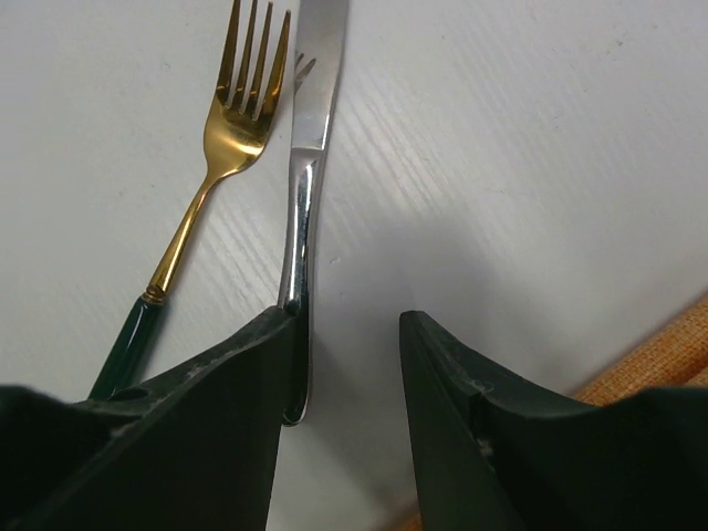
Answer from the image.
Q1. What is the distance that the fingertips are from the silver knife at 323,17? Tell me briefly.
A1. My estimate: 10.4 centimetres.

Q2. How distant is the fork at 239,121 from the gripper fingertips? Tell me briefly.
A2. Roughly 7.8 centimetres.

